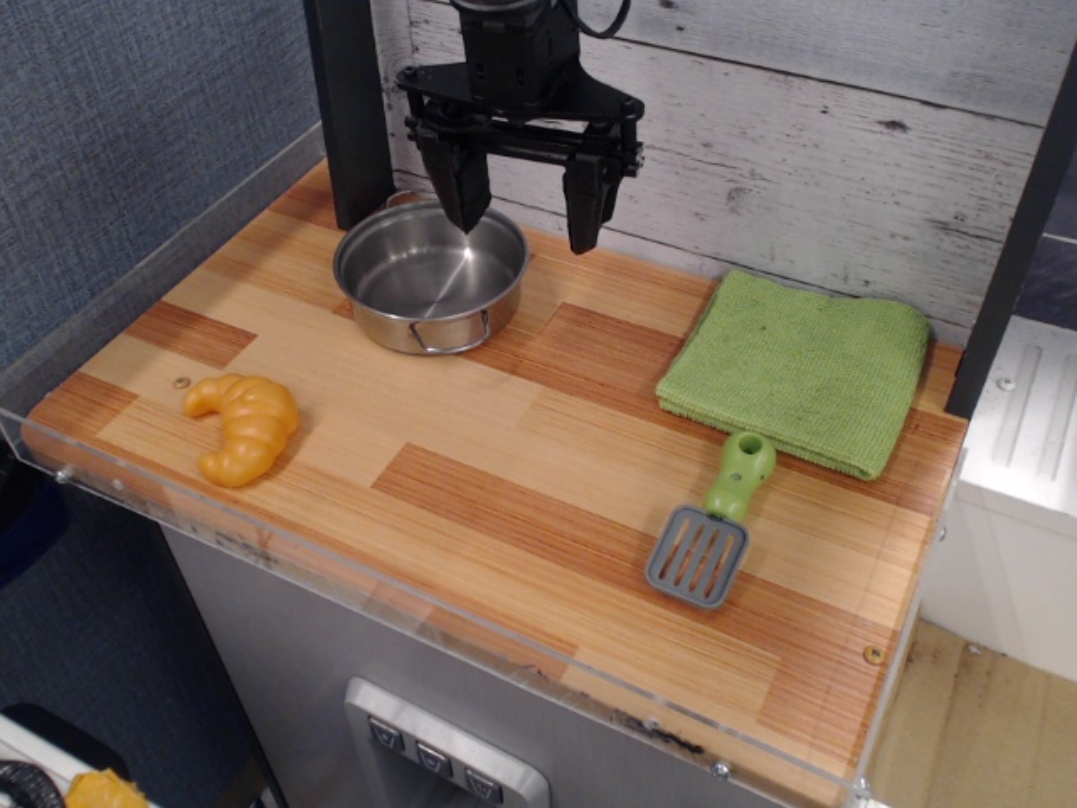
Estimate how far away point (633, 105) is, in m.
0.38
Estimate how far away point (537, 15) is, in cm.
36.1
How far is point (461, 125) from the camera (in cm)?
41.4
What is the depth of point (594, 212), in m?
0.41
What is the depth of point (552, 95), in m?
0.39
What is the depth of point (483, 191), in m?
0.45
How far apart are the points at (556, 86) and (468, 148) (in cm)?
4.7
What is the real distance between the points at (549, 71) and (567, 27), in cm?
2.1
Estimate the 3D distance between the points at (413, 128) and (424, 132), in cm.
1.5
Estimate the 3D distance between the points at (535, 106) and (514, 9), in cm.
4.2
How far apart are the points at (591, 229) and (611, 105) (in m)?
0.05
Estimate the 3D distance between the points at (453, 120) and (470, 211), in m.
0.04
